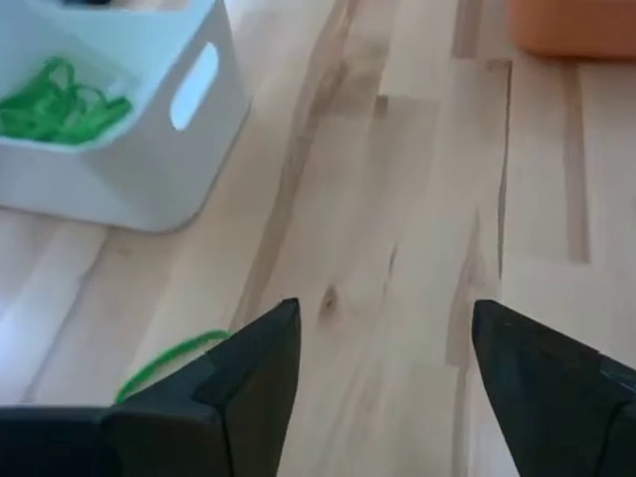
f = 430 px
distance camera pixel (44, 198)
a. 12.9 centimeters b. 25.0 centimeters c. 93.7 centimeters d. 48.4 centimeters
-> b
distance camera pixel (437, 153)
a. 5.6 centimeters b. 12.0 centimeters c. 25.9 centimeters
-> c
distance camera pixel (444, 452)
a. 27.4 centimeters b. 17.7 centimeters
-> b
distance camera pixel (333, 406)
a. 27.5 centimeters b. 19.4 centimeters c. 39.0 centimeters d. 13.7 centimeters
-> b
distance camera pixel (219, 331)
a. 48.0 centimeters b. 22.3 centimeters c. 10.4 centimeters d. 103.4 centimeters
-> b
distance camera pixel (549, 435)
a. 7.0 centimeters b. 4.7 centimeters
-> a
